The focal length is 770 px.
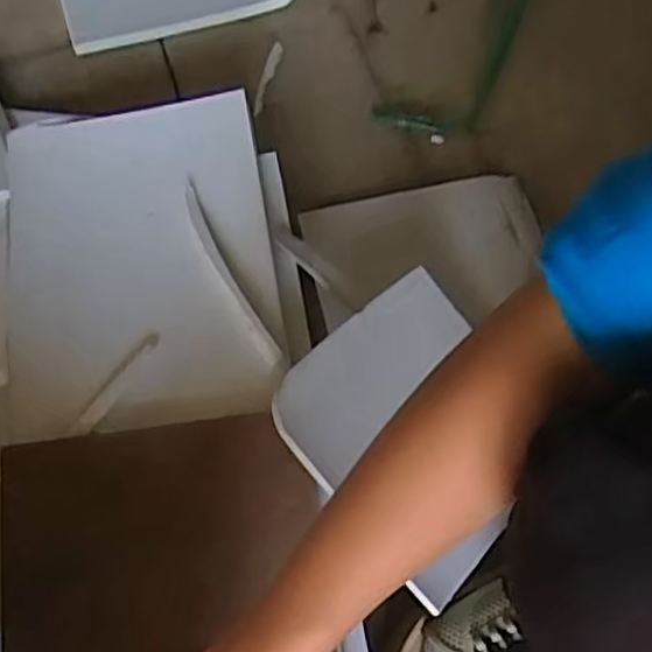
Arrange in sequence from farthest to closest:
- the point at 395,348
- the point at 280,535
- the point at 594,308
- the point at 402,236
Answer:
the point at 402,236, the point at 395,348, the point at 280,535, the point at 594,308

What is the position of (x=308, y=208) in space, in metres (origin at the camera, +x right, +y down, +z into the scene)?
(-0.019, -0.106, 0.746)

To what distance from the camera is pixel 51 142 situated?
0.69m

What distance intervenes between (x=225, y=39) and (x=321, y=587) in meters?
0.72

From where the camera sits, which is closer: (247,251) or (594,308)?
(594,308)

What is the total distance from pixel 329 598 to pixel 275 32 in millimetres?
721

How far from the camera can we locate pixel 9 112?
2.590 ft

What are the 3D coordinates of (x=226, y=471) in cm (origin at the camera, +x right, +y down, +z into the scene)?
(-7.1, 10.4, 52.9)

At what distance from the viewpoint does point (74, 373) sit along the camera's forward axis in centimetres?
59.5

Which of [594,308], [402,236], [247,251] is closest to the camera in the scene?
[594,308]

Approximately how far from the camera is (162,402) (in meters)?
0.57

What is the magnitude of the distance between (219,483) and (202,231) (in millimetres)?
216

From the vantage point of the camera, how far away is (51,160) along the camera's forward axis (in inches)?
26.98

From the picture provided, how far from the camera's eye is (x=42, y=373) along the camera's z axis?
0.60 m

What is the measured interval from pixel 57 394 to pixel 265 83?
0.43 m

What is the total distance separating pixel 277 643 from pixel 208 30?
0.73 m

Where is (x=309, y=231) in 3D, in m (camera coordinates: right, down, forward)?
(-0.018, -0.084, 0.740)

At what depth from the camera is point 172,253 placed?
64.9 cm

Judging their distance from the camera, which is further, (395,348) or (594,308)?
(395,348)

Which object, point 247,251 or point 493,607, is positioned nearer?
point 493,607

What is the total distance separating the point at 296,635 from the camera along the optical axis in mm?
309

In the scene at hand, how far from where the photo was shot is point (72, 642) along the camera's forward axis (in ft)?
1.58

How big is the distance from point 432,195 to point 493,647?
423mm
